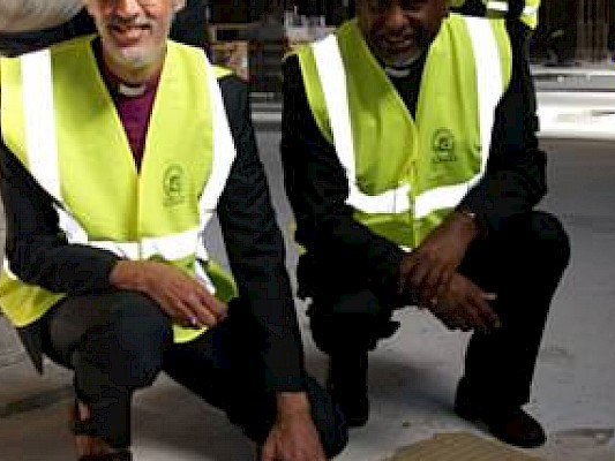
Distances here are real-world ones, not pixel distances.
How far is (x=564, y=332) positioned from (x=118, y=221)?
135cm

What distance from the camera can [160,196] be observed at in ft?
5.95

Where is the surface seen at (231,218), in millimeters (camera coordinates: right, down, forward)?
(-120, -19, 1897)

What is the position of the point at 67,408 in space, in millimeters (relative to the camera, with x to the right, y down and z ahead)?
(-463, 344, 2321)

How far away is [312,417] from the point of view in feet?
6.34

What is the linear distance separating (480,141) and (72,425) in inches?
32.9

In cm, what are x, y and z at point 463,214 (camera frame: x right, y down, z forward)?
(26, -3, 199)

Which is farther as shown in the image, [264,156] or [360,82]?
[264,156]

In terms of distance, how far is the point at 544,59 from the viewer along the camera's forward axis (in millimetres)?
15895

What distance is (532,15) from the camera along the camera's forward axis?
12.6 feet

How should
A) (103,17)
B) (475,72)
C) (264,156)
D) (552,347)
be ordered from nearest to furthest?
(103,17), (475,72), (552,347), (264,156)

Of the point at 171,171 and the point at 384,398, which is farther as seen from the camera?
the point at 384,398

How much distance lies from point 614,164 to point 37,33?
3624mm

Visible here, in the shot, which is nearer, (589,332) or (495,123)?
(495,123)

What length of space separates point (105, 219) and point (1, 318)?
900 millimetres

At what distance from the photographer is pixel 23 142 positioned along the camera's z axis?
5.82ft

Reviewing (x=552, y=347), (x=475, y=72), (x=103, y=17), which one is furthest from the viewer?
(x=552, y=347)

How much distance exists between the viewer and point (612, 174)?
5192 mm

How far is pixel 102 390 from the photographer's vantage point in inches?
68.1

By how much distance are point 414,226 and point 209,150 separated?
16.5 inches

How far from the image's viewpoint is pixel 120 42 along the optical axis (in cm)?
174

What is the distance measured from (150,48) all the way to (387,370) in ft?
3.45

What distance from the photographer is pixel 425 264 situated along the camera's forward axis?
1.91m
